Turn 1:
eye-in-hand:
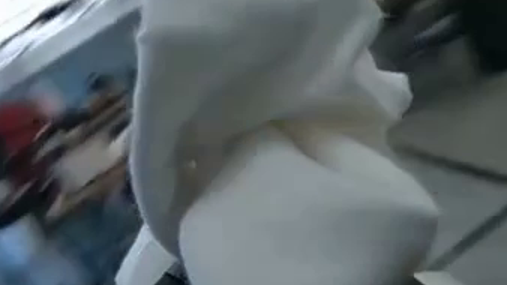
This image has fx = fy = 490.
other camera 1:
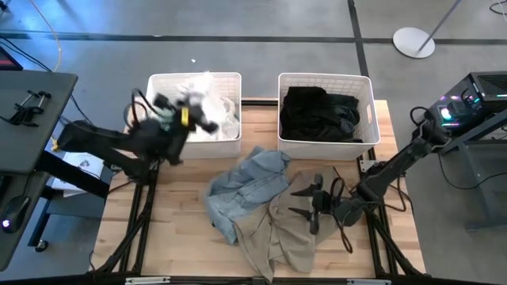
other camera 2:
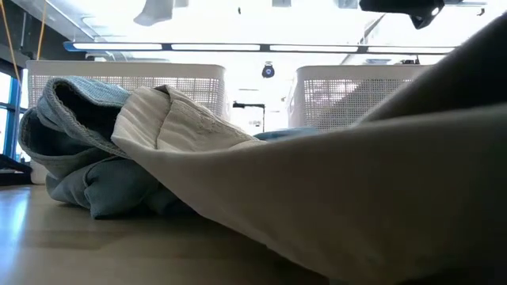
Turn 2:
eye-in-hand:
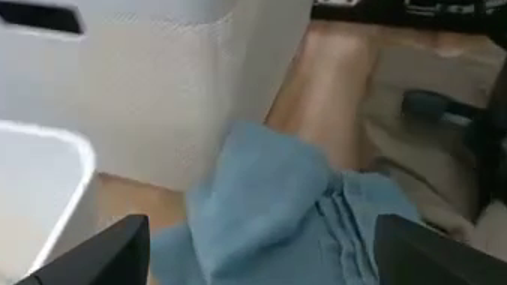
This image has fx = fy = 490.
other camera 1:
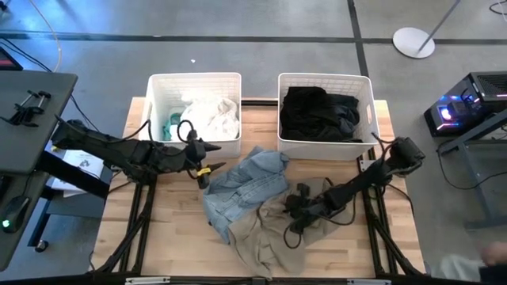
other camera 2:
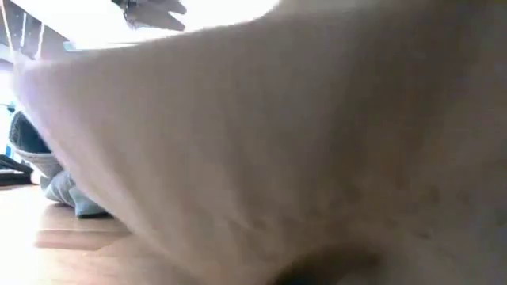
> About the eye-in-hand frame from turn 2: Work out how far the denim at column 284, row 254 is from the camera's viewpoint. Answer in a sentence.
Seen from the camera, the denim at column 284, row 254 lies at a depth of 333 mm.
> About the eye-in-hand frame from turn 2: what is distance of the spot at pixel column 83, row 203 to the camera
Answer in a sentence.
The camera sees the spot at pixel column 83, row 203 at a depth of 171 mm.
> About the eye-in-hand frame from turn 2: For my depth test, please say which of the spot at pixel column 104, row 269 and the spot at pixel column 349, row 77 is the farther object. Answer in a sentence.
Of the pair the spot at pixel column 104, row 269 and the spot at pixel column 349, row 77, the one farther out is the spot at pixel column 349, row 77.
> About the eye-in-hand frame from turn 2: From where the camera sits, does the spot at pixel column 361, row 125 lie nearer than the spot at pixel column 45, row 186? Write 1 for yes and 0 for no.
0
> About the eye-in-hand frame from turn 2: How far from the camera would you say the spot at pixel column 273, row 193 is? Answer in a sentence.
The spot at pixel column 273, row 193 is at a depth of 347 mm.
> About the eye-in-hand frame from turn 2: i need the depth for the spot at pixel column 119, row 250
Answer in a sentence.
The spot at pixel column 119, row 250 appears at a camera distance of 82 mm.
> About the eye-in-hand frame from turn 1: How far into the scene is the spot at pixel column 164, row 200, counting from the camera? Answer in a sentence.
In camera coordinates, the spot at pixel column 164, row 200 has a depth of 80 mm.
